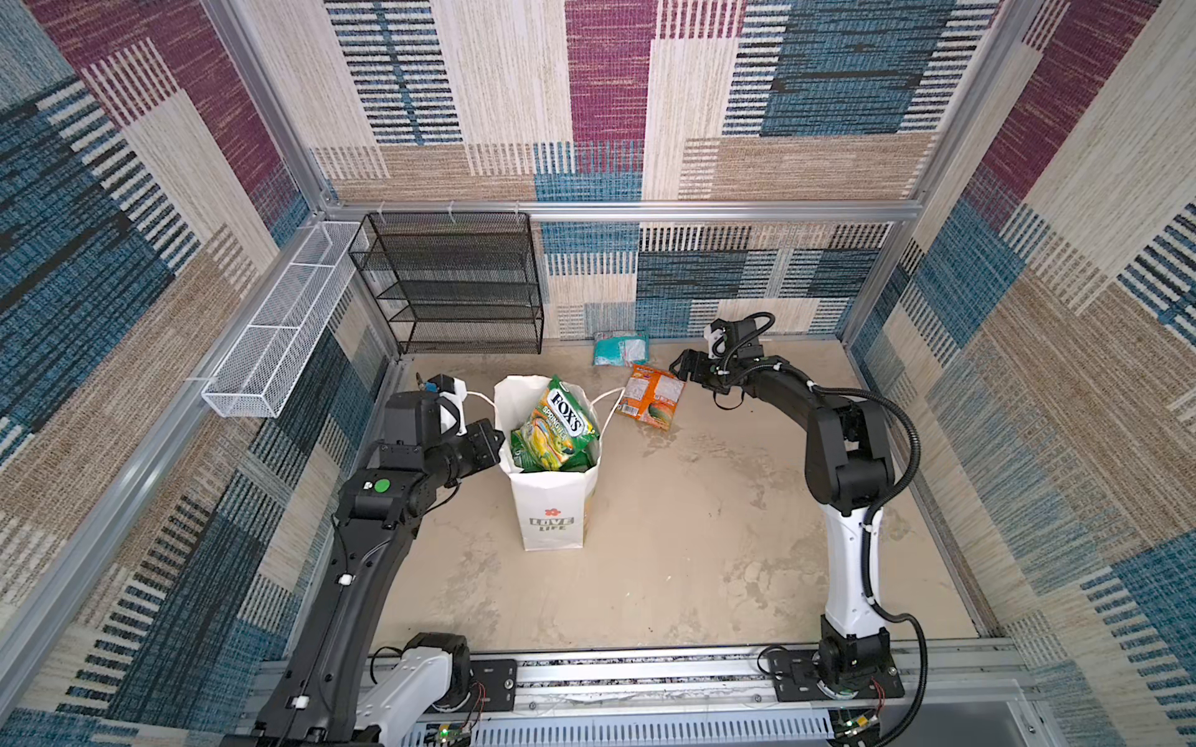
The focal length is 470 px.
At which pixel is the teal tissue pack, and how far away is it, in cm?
(607, 350), 118.8 cm
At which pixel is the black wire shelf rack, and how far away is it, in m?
(445, 282), 1.125 m
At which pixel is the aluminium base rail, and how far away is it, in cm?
(640, 686), 75.6 cm
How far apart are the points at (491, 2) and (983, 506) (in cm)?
116.7
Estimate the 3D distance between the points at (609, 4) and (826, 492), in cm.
77.8
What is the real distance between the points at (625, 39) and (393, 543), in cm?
80.1
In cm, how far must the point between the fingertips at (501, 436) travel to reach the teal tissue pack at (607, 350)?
49.9
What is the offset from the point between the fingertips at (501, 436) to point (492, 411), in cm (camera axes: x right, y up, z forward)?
-1.8, 3.8, 1.3
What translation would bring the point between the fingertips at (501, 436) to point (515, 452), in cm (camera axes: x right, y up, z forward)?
0.2, -4.1, 10.3
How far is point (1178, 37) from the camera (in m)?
0.544
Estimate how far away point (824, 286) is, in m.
1.177
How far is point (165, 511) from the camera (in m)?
0.608
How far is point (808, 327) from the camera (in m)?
1.272
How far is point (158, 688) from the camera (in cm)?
59.4
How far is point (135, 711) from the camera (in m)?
0.563
